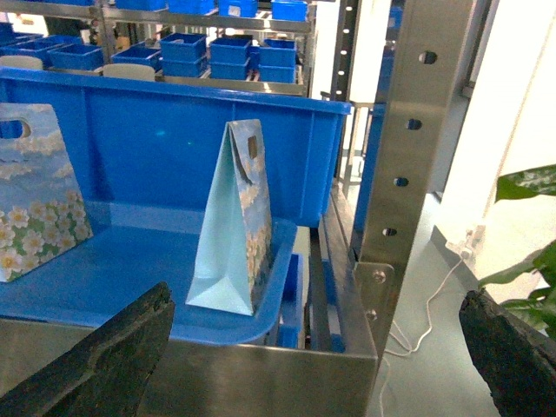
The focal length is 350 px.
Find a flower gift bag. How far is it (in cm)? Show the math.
Location: (39, 200)
Edges: (46, 104), (46, 261)
Span in pixels = 261 - 104 = 157 px
Physical span ≈ 16.6 cm
Distance from the camera = focal length × physical span / span in pixels = 350 × 16.6 / 157 = 37.0 cm
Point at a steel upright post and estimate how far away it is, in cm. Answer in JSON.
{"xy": [417, 156], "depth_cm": 28.8}
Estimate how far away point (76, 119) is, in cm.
43.7
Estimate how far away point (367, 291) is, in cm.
35.0
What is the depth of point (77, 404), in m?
0.062
